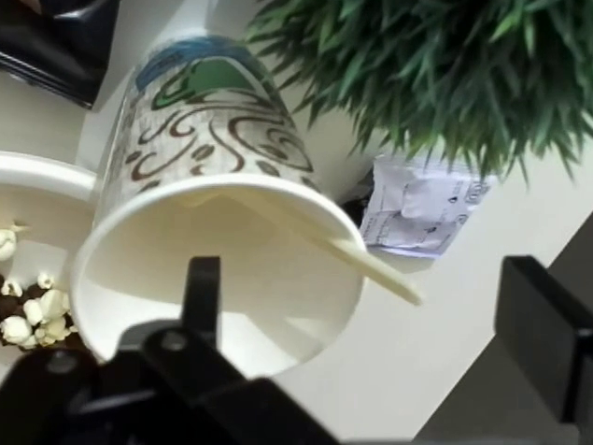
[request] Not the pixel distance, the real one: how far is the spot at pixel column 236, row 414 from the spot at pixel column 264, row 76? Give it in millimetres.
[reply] 166 millimetres
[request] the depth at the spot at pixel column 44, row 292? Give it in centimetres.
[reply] 33.7 centimetres
